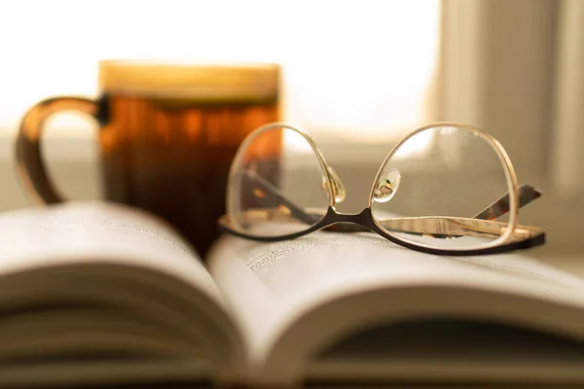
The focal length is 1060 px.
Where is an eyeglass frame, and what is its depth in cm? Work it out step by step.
Pixel: (367, 212)
Endpoints: (227, 189), (542, 232)
Size in the image = √((542 - 227)² + (232 - 189)²) = 318 px
Actual size ≈ 12.5 cm
Depth = focal length × actual size / size in the image = 1060 × 12.5 / 318 = 41.7 cm
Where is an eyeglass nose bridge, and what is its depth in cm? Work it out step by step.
Pixel: (347, 221)
Endpoints: (320, 221), (374, 222)
Size in the image = √((374 - 320)² + (222 - 221)²) = 54 px
Actual size ≈ 2.2 cm
Depth = focal length × actual size / size in the image = 1060 × 2.2 / 54 = 43.2 cm
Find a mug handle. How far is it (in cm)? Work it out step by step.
Pixel: (33, 145)
Endpoints: (28, 194), (60, 97)
Size in the image = √((60 - 28)² + (194 - 97)²) = 102 px
Actual size ≈ 4.8 cm
Depth = focal length × actual size / size in the image = 1060 × 4.8 / 102 = 49.9 cm
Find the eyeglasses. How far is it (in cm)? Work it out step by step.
Pixel: (403, 193)
Endpoints: (228, 184), (534, 198)
Size in the image = √((534 - 228)² + (198 - 184)²) = 306 px
Actual size ≈ 12.5 cm
Depth = focal length × actual size / size in the image = 1060 × 12.5 / 306 = 43.3 cm
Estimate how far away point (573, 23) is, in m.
0.576
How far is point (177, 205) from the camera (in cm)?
49.8
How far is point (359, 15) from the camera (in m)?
0.620
